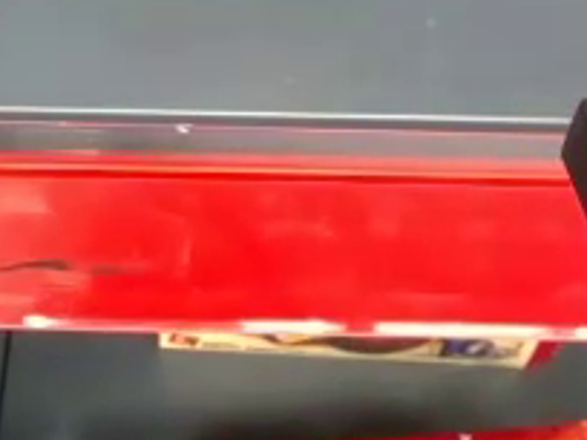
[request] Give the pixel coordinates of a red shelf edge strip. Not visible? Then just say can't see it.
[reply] (151, 228)
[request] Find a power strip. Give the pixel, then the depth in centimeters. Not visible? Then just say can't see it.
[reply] can't see it
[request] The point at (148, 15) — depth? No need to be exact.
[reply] around 20 centimetres
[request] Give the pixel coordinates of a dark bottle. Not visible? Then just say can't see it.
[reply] can't see it
